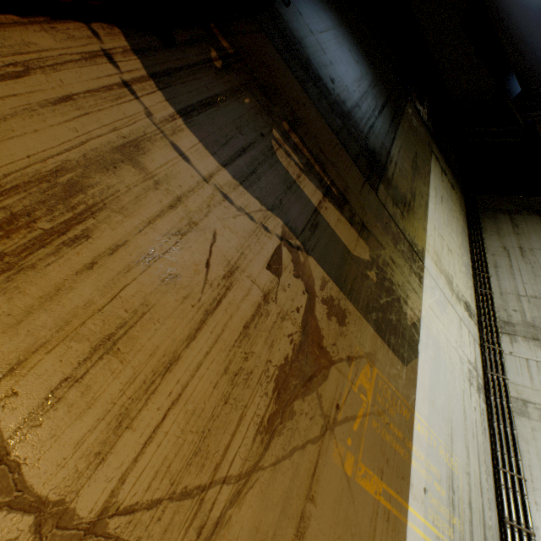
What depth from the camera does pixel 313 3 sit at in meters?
4.70

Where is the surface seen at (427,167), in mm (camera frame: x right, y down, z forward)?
(3809, -2495, 6570)

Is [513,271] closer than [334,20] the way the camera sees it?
No

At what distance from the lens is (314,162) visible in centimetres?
303

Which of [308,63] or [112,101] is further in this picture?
[308,63]

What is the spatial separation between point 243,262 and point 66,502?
1422 mm

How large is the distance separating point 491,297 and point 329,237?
501cm

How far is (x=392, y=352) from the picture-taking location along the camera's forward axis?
288 cm

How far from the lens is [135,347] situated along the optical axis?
1.32 meters

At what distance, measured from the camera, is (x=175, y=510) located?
122 centimetres

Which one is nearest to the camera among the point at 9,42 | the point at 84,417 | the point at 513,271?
the point at 84,417

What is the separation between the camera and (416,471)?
2508mm

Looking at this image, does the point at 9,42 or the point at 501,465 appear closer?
the point at 9,42

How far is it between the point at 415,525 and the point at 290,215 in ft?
9.29

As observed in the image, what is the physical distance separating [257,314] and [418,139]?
724cm

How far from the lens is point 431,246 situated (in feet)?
16.0

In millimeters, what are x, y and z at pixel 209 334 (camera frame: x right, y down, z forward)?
(-360, 375, 1589)

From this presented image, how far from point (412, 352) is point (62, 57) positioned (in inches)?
155

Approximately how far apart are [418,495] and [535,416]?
3102 millimetres

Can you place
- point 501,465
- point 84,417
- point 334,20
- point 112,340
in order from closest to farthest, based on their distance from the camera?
point 84,417, point 112,340, point 501,465, point 334,20

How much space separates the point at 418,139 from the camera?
271 inches

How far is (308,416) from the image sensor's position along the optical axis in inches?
74.0

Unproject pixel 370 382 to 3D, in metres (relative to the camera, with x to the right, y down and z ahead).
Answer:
(0.91, 1.02, 2.47)
